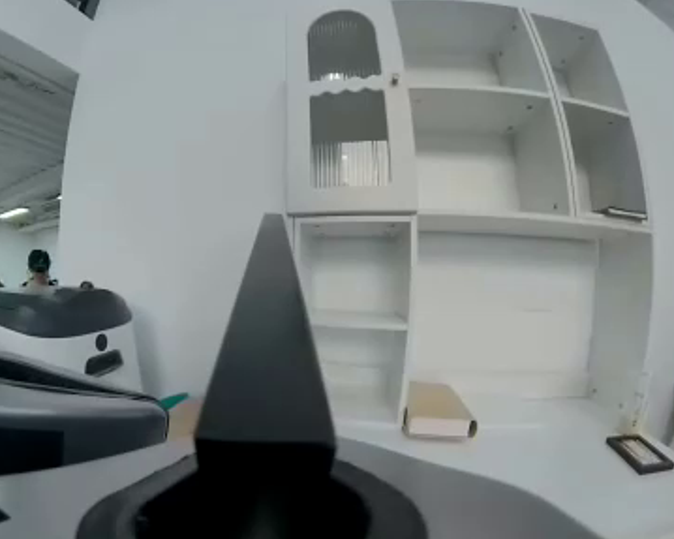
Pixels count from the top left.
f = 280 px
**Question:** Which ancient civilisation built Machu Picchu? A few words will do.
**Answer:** The Inca

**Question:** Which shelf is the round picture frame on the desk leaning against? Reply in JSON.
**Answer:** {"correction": "The frame on the desk is rectangular, not round, and it is lying on the desk surface rather than leaning against a shelf."}

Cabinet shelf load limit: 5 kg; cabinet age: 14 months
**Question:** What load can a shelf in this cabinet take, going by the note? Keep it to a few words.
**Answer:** 5 kg

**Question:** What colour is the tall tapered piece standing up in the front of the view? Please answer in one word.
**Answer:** Black

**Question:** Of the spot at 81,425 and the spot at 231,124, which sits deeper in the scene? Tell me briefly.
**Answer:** I think the spot at 231,124.

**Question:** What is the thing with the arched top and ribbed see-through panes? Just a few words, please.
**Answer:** A cabinet door

